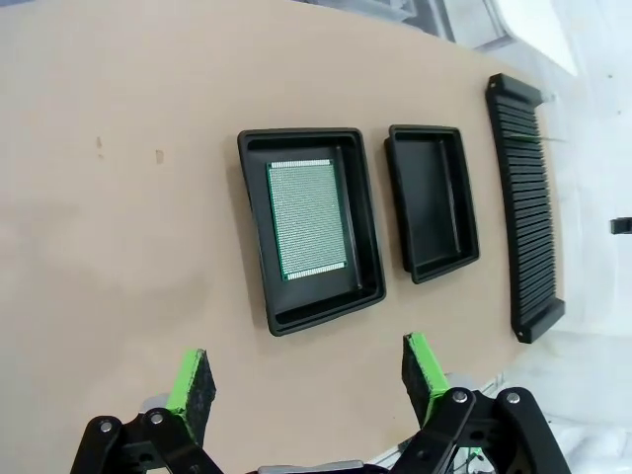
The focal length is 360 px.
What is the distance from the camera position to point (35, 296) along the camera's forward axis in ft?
0.769

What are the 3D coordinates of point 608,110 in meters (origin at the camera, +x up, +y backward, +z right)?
(0.601, -1.149, 1.341)

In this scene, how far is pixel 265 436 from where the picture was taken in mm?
337

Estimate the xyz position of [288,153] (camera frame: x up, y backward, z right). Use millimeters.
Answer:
(90, -357, -27)

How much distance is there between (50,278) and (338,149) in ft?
1.034

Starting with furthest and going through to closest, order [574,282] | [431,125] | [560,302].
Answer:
[574,282] → [560,302] → [431,125]

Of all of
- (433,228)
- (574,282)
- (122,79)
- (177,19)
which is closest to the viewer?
(122,79)

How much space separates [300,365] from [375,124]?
29.3 cm

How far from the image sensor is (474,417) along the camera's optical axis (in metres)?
0.091

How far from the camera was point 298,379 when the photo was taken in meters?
0.359

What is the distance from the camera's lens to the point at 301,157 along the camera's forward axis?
36.4 cm

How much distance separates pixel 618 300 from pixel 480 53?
1.453 m

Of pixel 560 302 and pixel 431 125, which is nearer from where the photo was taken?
pixel 431 125

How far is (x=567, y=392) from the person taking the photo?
1.474 meters

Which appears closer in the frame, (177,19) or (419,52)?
(177,19)

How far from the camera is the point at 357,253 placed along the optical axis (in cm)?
39.3

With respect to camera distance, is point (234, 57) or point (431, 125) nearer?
point (234, 57)

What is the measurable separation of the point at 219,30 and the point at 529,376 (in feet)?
7.105

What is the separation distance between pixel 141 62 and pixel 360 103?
25.3 cm

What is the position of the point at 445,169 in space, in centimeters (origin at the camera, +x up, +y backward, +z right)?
(10.1, -47.2, 18.3)

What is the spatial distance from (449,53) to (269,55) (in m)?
0.334

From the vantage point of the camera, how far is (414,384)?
11.9 centimetres

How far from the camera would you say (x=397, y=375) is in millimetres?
428
